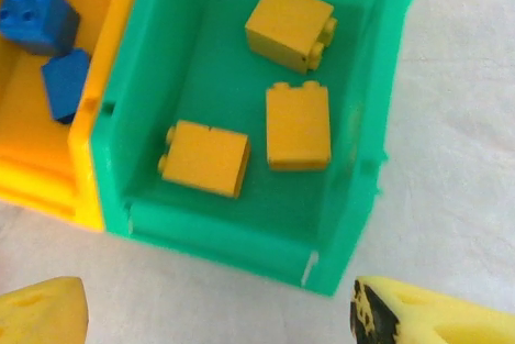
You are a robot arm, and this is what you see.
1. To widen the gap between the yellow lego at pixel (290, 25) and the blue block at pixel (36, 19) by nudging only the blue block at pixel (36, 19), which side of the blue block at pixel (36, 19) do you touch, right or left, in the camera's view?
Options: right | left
right
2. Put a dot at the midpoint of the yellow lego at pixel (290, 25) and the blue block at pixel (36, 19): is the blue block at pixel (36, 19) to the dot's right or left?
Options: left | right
left
